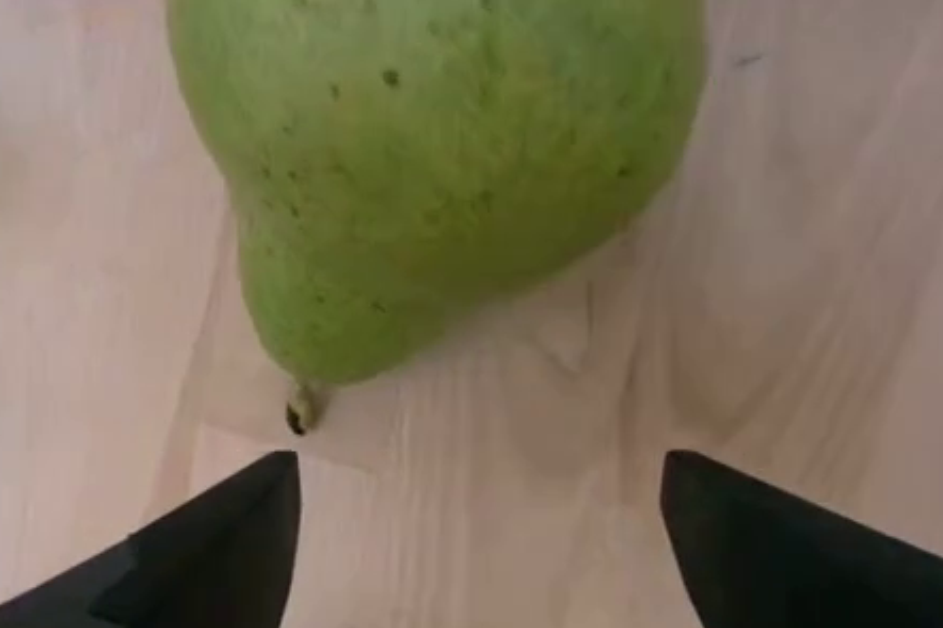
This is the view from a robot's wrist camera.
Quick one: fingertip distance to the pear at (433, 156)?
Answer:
About 5.3 centimeters straight-line.
